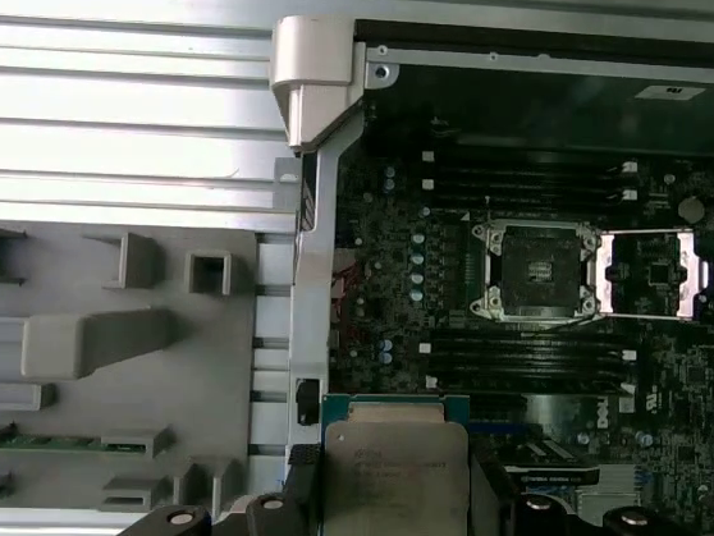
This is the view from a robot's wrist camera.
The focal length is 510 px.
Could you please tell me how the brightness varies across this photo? The metal surface at the upper left is very bright, while the inside of the case on the right is much darker.
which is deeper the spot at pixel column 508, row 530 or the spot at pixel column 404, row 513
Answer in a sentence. Of the spot at pixel column 508, row 530 and the spot at pixel column 404, row 513, the more distant from the viewpoint is the spot at pixel column 404, row 513.
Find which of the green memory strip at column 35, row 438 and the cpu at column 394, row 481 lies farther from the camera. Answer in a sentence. Out of the green memory strip at column 35, row 438 and the cpu at column 394, row 481, the one further from the camera is the green memory strip.
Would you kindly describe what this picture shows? A gripper holds a CPU near an open computer case with a motherboard inside, beside a grey holder with a green memory strip on a ridged metal surface.
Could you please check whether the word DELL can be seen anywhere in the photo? Yes, it can.
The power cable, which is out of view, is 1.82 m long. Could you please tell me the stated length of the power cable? The power cable is stated to be 1.82 m long.
